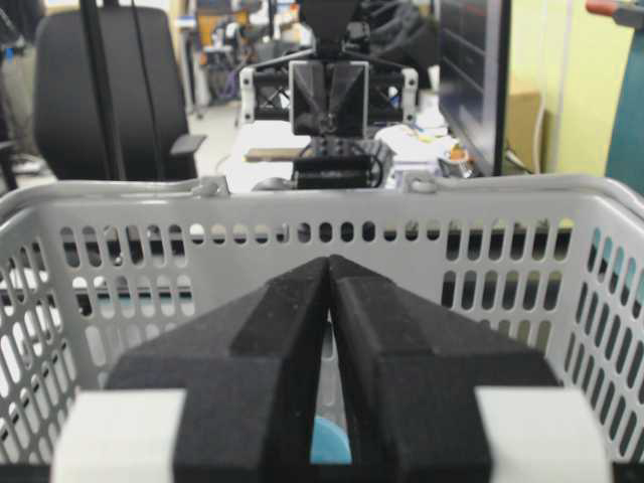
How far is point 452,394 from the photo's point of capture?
7.9 centimetres

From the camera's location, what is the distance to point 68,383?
454 millimetres

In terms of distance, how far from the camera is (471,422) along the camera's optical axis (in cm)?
7.7

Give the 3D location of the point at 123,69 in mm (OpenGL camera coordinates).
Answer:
(-442, 411, -1484)

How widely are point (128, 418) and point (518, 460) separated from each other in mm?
45

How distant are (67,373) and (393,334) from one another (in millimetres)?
408

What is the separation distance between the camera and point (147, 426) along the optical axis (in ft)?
0.25

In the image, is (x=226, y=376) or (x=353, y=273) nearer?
(x=226, y=376)

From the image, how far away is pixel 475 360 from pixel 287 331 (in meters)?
0.03

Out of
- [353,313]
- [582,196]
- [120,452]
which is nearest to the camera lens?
[120,452]

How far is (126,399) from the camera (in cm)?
7.9

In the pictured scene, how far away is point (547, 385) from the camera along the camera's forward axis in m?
0.08

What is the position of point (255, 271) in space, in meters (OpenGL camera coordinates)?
(-0.044, -0.014, -0.454)

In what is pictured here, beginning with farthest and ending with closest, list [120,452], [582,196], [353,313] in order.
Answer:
1. [582,196]
2. [353,313]
3. [120,452]

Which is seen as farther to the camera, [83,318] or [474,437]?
[83,318]

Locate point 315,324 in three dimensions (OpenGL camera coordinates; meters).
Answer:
(0.000, -0.014, -0.121)

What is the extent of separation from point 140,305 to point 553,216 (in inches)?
11.39

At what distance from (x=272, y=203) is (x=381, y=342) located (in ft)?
1.12

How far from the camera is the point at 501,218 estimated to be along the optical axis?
0.43 meters

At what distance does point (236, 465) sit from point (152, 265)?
391 mm

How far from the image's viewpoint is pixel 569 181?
424mm

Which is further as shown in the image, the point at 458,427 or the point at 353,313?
the point at 353,313

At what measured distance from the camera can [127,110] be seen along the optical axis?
4.868ft
